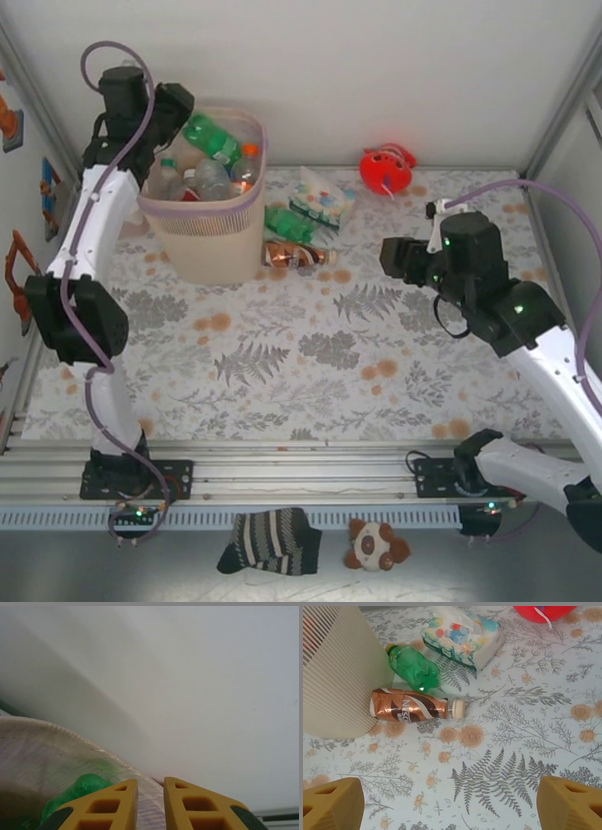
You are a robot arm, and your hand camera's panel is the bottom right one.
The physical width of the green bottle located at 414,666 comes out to 2.4 inches.
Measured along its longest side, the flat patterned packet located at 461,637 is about 5.7 inches.
